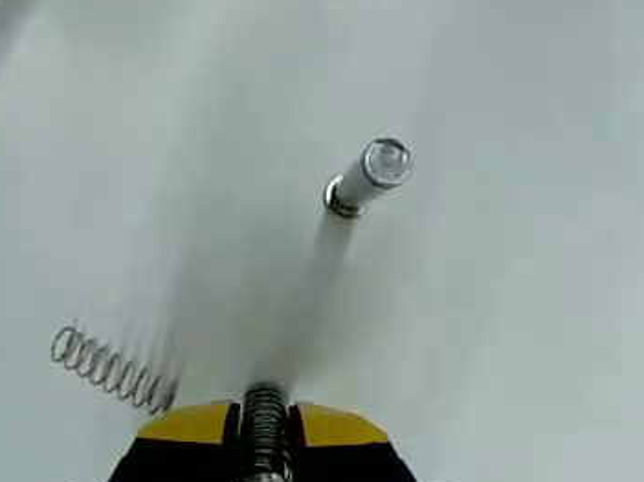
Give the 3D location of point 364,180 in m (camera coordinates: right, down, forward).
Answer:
(0.011, -0.015, 0.094)

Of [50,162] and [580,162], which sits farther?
[580,162]

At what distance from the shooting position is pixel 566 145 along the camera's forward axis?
0.160m

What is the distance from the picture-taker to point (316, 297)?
0.470 feet

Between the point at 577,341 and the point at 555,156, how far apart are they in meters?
0.088

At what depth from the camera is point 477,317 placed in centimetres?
15.1

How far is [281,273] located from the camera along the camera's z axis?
0.142 m

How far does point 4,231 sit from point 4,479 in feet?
0.438

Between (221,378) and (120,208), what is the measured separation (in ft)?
0.253

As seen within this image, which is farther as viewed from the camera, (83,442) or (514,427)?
(514,427)

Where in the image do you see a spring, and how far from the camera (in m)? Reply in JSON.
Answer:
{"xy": [263, 427], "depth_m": 0.108}

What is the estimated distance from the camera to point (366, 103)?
148 millimetres

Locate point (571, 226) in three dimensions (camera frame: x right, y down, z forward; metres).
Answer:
(0.121, -0.006, 0.159)

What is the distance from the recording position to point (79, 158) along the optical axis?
134 millimetres

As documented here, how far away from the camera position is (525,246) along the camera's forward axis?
0.155 metres

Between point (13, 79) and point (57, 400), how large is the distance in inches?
6.05

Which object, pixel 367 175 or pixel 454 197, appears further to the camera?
pixel 454 197

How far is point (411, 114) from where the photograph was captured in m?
0.151
